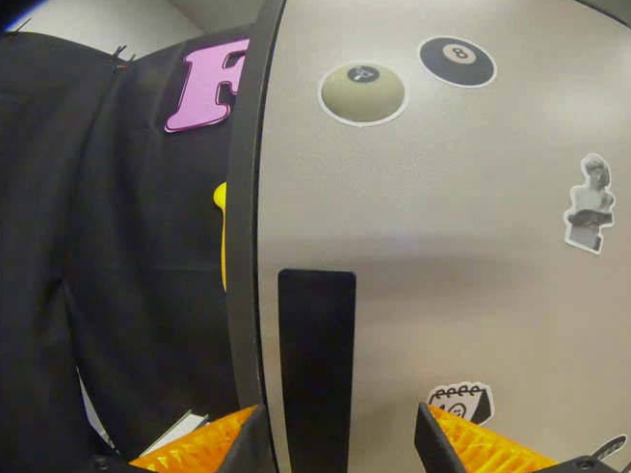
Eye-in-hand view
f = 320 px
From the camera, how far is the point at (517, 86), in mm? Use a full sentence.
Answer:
The range from the camera to the point at (517, 86) is 136mm.
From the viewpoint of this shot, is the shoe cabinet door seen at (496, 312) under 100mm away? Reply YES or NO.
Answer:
NO.
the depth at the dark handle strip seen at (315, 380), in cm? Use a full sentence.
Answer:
The camera sees the dark handle strip seen at (315, 380) at a depth of 14.9cm.
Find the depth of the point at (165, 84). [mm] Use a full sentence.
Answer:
Looking through the camera, the point at (165, 84) is about 775mm away.
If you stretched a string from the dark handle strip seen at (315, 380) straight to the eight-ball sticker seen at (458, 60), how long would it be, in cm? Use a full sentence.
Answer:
The distance of the dark handle strip seen at (315, 380) from the eight-ball sticker seen at (458, 60) is about 22.3cm.
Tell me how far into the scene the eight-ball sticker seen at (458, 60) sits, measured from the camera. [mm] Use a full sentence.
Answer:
Relative to the camera, the eight-ball sticker seen at (458, 60) sits at a depth of 143mm.
